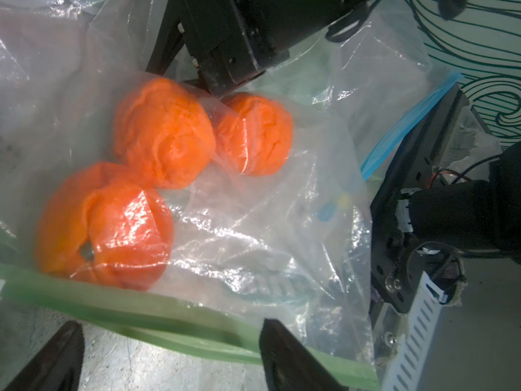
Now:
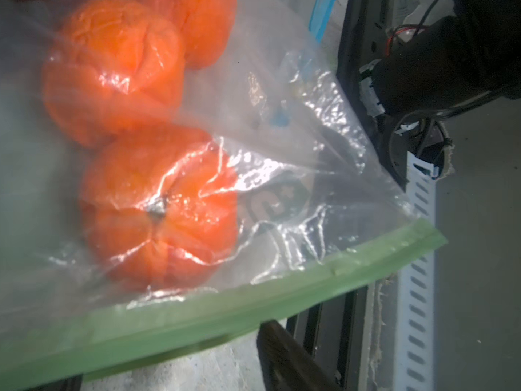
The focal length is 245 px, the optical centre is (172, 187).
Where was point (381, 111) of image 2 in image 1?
[409, 230]
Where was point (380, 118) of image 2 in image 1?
[407, 235]
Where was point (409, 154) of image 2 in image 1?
[425, 274]
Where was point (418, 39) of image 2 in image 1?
[453, 188]
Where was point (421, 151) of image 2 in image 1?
[436, 276]
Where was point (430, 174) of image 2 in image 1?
[439, 298]
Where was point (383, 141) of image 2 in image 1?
[404, 253]
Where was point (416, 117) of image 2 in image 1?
[438, 246]
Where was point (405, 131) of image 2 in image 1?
[426, 254]
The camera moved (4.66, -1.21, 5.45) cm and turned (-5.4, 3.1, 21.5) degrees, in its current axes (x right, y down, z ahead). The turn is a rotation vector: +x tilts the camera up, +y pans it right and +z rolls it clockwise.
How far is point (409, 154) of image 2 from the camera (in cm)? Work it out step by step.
In image 1: (425, 274)
Lens distortion: small, but non-square pixels can throw off triangulation
Depth ≈ 22.5 cm
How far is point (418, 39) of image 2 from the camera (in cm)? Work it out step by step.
In image 1: (453, 188)
Lens distortion: small, but non-square pixels can throw off triangulation
Depth ≈ 19.5 cm
